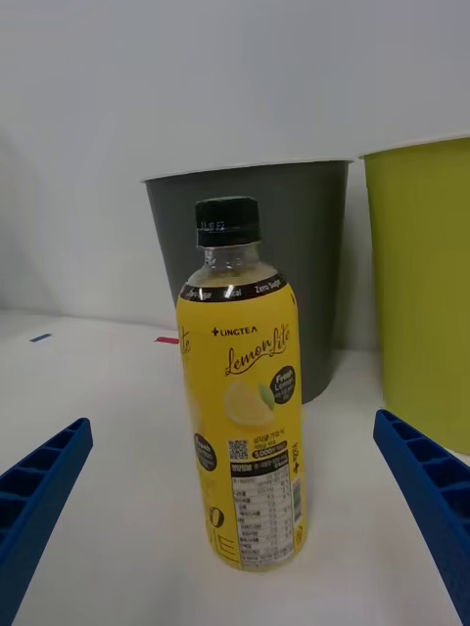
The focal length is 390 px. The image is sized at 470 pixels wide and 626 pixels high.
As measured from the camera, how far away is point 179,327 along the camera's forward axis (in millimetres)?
189

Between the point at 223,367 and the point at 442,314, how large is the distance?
0.182 meters

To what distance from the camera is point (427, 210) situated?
0.830 feet

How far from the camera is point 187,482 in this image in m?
0.297

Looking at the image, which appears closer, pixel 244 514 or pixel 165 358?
pixel 244 514

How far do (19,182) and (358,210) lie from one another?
0.600 m

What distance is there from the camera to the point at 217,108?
0.468m

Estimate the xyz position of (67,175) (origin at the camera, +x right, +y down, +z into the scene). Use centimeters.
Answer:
(-27.4, -22.7, 62.6)

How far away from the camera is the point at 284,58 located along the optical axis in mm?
413

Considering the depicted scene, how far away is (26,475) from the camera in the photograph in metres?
0.118

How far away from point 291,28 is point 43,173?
0.463 metres

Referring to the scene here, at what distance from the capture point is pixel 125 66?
0.505 m

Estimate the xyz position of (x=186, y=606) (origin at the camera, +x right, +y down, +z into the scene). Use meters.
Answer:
(-0.026, 0.159, 0.206)

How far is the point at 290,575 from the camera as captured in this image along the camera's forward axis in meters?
0.217

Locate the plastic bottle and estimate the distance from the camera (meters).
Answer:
(243, 411), 0.183 meters

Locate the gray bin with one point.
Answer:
(276, 264)

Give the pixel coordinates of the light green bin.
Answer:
(427,293)

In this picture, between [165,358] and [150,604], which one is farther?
[165,358]

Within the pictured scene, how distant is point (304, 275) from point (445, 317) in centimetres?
11.6

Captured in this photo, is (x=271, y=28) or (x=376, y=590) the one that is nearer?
(x=376, y=590)
